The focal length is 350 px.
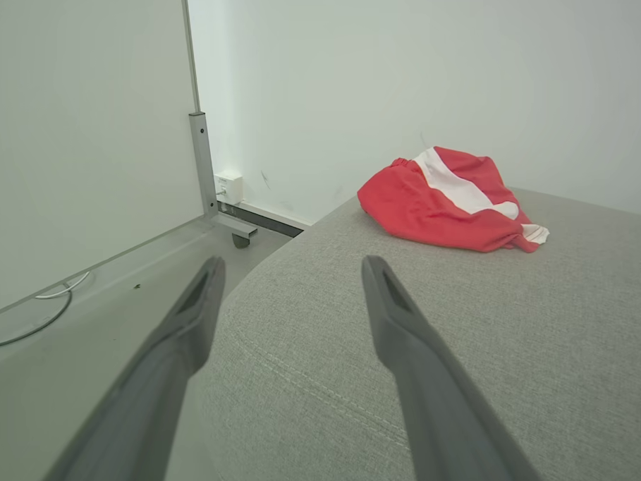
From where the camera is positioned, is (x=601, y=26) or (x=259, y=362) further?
(x=601, y=26)

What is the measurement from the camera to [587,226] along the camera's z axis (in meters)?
0.417

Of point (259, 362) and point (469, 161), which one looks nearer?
point (259, 362)

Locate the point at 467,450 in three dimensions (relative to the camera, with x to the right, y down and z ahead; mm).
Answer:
(25, 36, 59)

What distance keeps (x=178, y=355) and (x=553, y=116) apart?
776mm

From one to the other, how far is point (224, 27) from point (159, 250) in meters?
0.659

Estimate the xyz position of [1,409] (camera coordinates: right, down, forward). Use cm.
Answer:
(-53.9, 28.6, 49.9)

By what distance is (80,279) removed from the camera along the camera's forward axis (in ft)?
2.709

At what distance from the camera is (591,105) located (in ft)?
2.033

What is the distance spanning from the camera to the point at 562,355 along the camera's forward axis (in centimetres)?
26.3

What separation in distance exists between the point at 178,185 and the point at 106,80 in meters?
0.299

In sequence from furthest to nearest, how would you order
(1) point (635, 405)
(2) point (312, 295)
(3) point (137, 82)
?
(3) point (137, 82)
(2) point (312, 295)
(1) point (635, 405)

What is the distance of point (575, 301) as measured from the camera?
30.5 centimetres

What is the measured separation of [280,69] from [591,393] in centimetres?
90.8

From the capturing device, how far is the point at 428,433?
6.6cm

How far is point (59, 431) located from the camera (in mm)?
478

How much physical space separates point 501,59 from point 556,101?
123 mm

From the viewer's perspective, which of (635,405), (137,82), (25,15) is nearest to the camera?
(635,405)

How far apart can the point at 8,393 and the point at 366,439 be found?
0.663 m

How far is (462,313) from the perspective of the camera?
11.79 inches

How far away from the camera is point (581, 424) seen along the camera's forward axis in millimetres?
224

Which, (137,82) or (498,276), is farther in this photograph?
(137,82)

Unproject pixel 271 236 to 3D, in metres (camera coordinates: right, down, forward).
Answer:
(-0.158, -0.013, 1.098)
